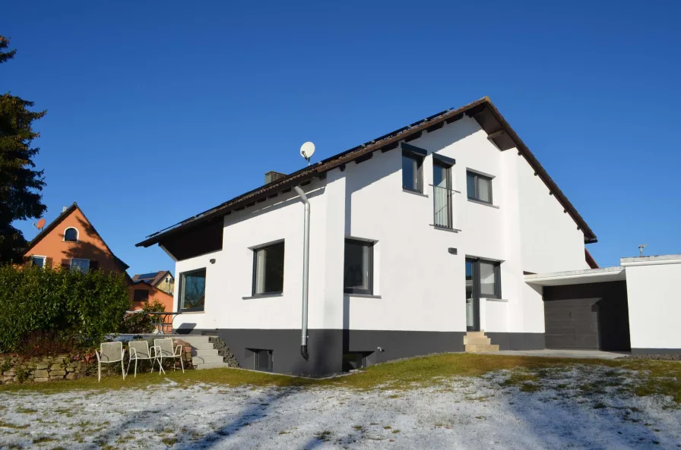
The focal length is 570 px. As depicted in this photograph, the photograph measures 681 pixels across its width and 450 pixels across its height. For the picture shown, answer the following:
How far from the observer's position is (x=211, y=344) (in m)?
15.5

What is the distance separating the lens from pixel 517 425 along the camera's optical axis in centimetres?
685

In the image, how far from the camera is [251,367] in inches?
581

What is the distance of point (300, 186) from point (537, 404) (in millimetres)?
7464

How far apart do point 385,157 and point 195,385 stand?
7031mm

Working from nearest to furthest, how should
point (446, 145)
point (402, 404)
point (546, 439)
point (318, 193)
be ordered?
point (546, 439) < point (402, 404) < point (318, 193) < point (446, 145)

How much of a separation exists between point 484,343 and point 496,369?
4.18 m

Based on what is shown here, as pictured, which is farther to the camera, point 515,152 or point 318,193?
point 515,152

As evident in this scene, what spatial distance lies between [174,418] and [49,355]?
233 inches

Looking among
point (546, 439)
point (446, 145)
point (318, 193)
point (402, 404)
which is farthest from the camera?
point (446, 145)

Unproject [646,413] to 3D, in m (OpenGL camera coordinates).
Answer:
(3.79, -2.34, -7.09)

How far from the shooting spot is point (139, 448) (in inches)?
236

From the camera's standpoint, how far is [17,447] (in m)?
6.00

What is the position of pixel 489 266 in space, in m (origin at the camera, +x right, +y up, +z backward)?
(4.49, -1.26, -17.22)

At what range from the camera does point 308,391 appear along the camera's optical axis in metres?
10.2

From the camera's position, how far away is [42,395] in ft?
31.9

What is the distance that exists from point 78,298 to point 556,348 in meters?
13.8

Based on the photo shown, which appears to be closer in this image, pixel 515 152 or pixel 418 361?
pixel 418 361

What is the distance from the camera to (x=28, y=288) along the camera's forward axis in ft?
40.9

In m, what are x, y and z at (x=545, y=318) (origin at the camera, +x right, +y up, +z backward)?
(6.50, -2.97, -18.19)

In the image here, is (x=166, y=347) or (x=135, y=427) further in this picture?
(x=166, y=347)

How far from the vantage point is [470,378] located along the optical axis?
10.6m

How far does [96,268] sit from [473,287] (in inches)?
1081
